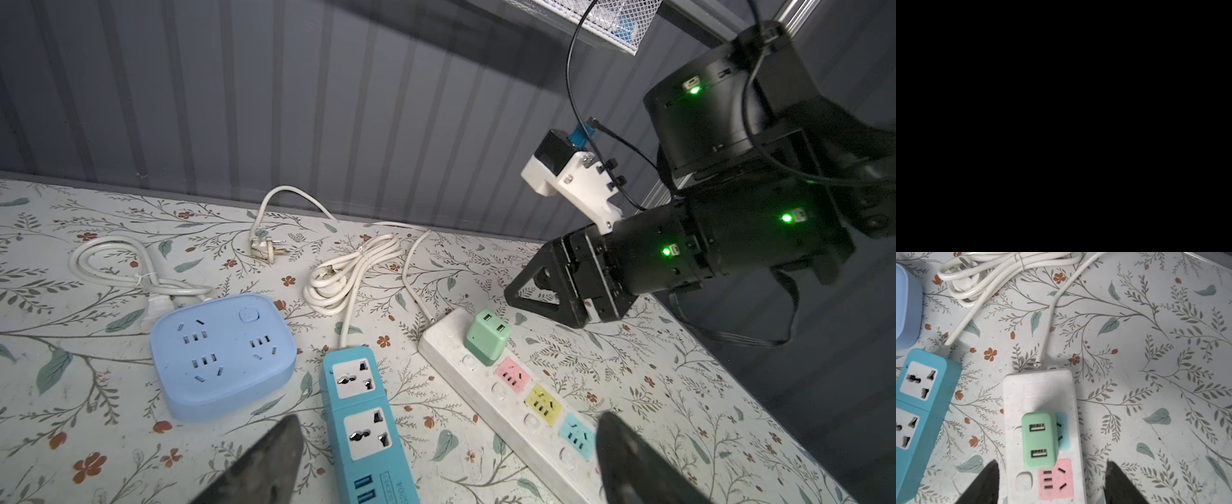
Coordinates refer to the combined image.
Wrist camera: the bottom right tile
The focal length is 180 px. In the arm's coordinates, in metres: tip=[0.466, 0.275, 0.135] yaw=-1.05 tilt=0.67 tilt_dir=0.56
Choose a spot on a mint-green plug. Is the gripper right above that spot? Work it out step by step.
Mint-green plug: pixel (1039, 439)
Where the gripper would land: (1052, 450)
Error right in the image ~ -0.009 m
Error up in the image ~ 0.008 m
Image right, in the arm's axes = (cos(yaw), sin(yaw)) = (cos(-1.05), sin(-1.05)) = (0.498, -0.867)
Image up, in the arm's axes = (-sin(yaw), cos(yaw)) = (0.867, 0.498)
Move = error right * image right + error up * image up = -0.009 * (0.498, -0.867) + 0.008 * (0.867, 0.498) = (0.002, 0.012) m
New position = tip + move = (0.466, 0.275) + (0.002, 0.012) = (0.468, 0.287) m
Distance to move = sqrt(0.002**2 + 0.012**2) = 0.012 m
Lined up (within 0.02 m)? 0.012 < 0.02, so yes
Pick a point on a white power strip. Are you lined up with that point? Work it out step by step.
White power strip: pixel (1015, 392)
Where the gripper would land: (1052, 450)
Error right in the image ~ -0.039 m
Error up in the image ~ 0.046 m
Image right, in the arm's axes = (cos(yaw), sin(yaw)) = (cos(-1.05), sin(-1.05)) = (0.498, -0.867)
Image up, in the arm's axes = (-sin(yaw), cos(yaw)) = (0.867, 0.498)
Move = error right * image right + error up * image up = -0.039 * (0.498, -0.867) + 0.046 * (0.867, 0.498) = (0.020, 0.057) m
New position = tip + move = (0.466, 0.275) + (0.020, 0.057) = (0.486, 0.332) m
Distance to move = sqrt(0.020**2 + 0.057**2) = 0.060 m
Lined up (within 0.02 m)? 0.060 >= 0.02, so no
